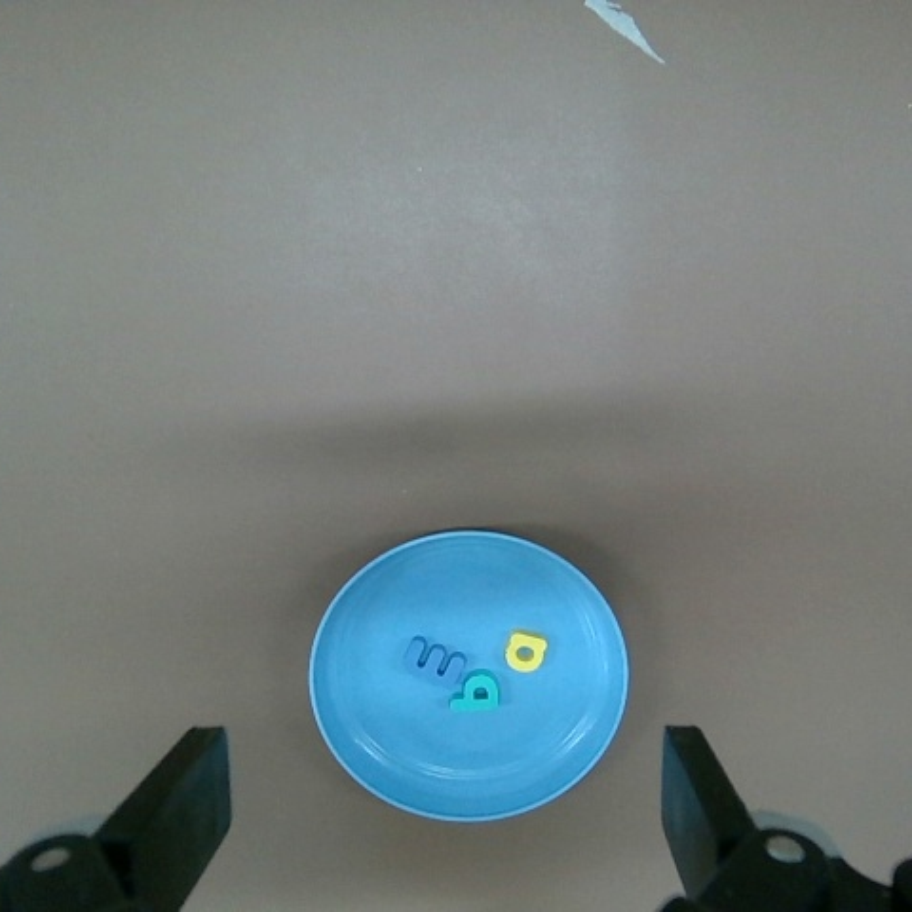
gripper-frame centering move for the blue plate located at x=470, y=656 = 0.2 inches left, 3.5 inches down
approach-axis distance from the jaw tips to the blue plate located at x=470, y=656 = 11.9 inches
